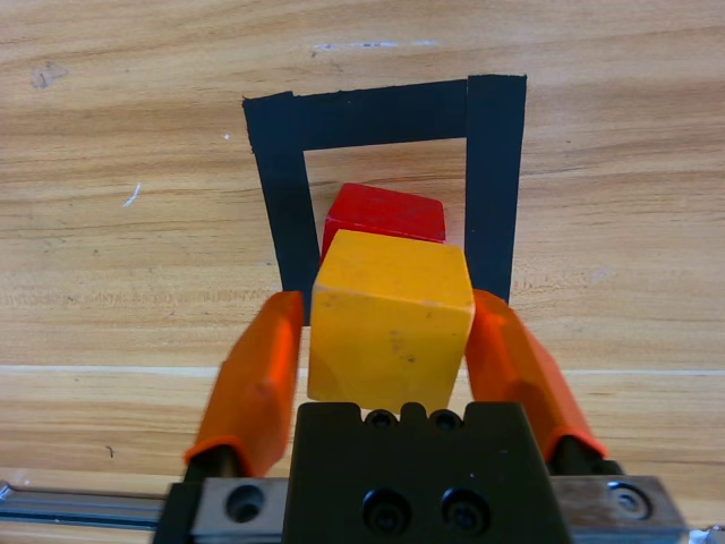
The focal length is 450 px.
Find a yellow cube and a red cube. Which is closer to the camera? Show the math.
Yellow cube: at (391, 320), depth ≈ 11.4 cm
Red cube: at (364, 209), depth ≈ 15.4 cm
Comparison: 11.4 < 15.4
Answer: yellow cube
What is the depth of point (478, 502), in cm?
6.7
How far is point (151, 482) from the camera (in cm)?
29.4
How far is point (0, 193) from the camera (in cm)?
19.9
